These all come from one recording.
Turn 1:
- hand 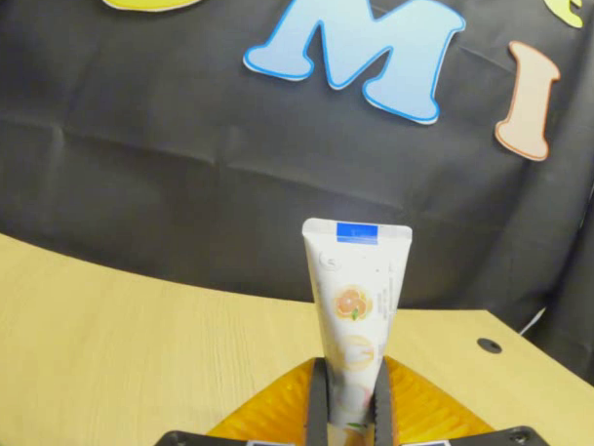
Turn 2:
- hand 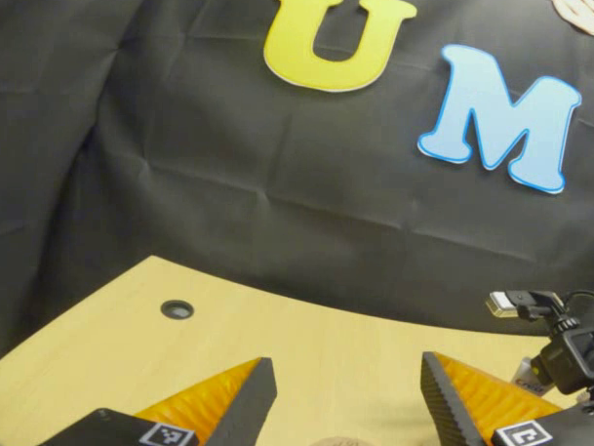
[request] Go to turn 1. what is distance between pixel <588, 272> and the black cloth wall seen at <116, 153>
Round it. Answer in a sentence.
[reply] The 3D distance between pixel <588, 272> and the black cloth wall seen at <116, 153> comes to 52in.
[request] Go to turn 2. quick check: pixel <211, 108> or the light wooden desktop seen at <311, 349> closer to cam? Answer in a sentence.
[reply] Depth-wise, of pixel <211, 108> and the light wooden desktop seen at <311, 349>, the nearer is the light wooden desktop seen at <311, 349>.
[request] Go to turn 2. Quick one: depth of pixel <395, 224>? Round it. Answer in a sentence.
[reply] The distance between the lens and pixel <395, 224> is 28in.
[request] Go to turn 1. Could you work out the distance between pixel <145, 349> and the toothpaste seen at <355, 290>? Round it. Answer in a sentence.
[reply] Going straight from pixel <145, 349> to the toothpaste seen at <355, 290> covers 13in.
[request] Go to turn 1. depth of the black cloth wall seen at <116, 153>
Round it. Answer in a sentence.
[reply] The camera is separated from the black cloth wall seen at <116, 153> by 19in.
